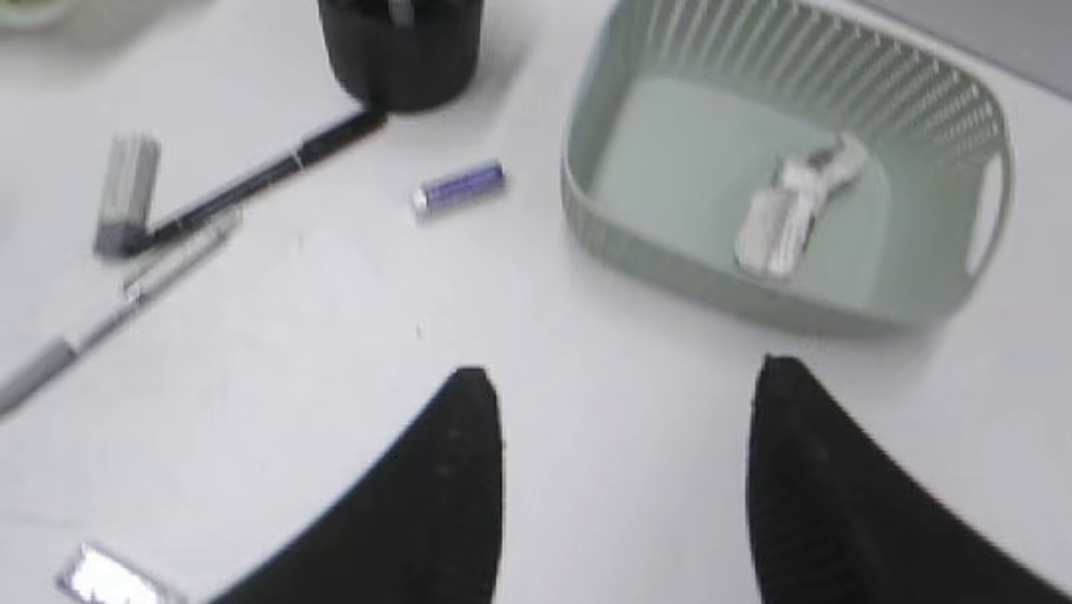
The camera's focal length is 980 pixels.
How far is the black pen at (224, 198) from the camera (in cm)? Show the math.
Actual size ≈ 14.0 cm
Endpoints: (124, 253), (383, 112)
Size in pixels = √((383 − 124)² + (253 − 112)²) = 295 px
Depth = focal length × actual size / size in pixels = 980 × 14.0 / 295 = 46.5 cm
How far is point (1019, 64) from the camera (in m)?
0.60
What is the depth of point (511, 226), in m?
0.51
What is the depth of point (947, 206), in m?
0.51
